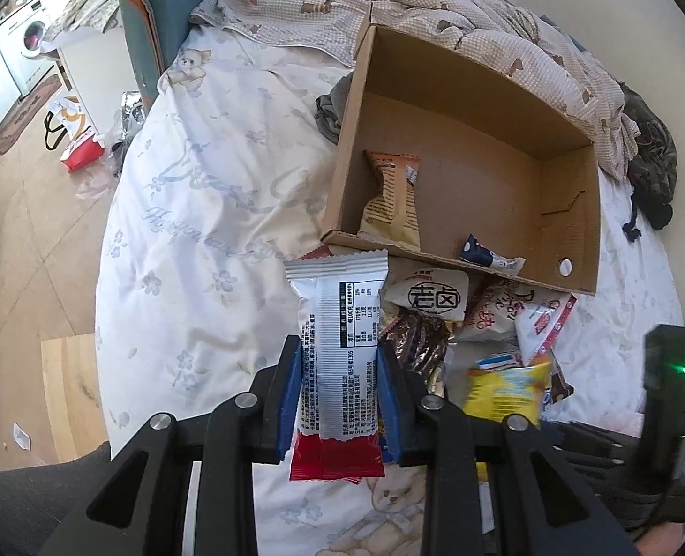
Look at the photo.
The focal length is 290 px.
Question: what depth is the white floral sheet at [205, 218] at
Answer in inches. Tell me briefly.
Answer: Approximately 9.3in.

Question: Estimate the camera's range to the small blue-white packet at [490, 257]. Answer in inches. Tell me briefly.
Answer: Roughly 11.1in.

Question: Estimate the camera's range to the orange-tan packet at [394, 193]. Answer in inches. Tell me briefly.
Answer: 9.8in or so.

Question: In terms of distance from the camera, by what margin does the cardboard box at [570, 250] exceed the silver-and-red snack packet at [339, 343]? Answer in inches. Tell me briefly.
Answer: By about 5.7in.

